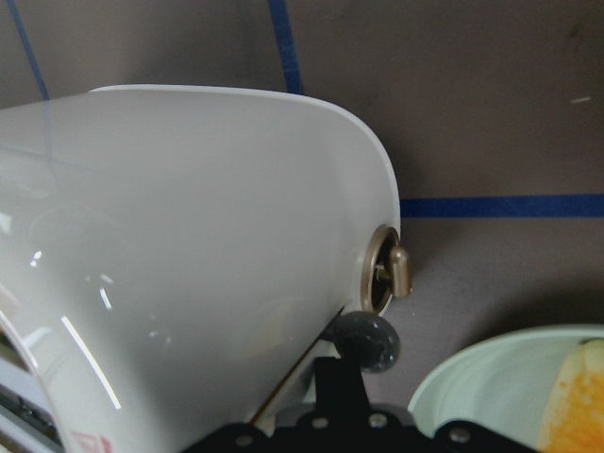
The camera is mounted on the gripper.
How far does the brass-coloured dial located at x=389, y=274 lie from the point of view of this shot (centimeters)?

18.9cm.

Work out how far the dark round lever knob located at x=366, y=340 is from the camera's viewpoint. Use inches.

6.2in.

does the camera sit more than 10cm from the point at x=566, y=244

Yes.

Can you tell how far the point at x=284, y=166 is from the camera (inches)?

6.2in.

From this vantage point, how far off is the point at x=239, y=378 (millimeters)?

123mm.

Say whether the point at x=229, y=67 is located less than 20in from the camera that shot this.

Yes.

